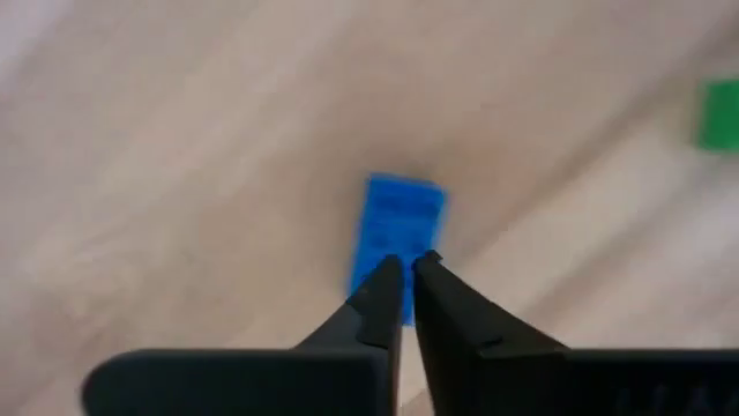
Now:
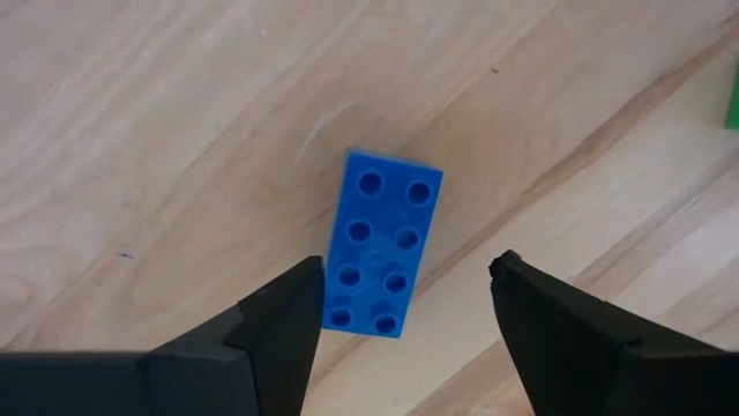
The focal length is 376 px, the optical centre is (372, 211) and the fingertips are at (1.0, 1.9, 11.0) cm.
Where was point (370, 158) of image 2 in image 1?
[387, 182]
